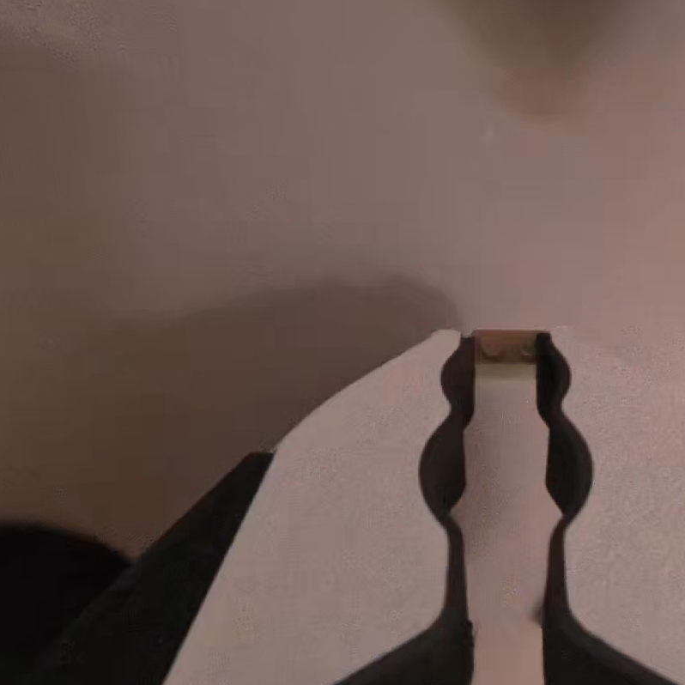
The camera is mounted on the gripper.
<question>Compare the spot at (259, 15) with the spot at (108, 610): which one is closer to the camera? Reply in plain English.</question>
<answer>The spot at (108, 610) is closest.</answer>
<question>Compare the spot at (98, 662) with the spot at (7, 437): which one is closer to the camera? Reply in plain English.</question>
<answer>The spot at (98, 662) is closest.</answer>
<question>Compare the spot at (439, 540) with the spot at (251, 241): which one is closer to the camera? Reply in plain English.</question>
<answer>The spot at (439, 540) is closest.</answer>
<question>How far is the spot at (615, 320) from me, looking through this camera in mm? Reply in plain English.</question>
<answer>It's 177 mm away.</answer>
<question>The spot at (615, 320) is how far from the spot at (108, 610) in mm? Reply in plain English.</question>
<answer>142 mm or so.</answer>
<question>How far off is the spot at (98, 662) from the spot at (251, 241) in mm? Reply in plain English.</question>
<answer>approx 132 mm</answer>
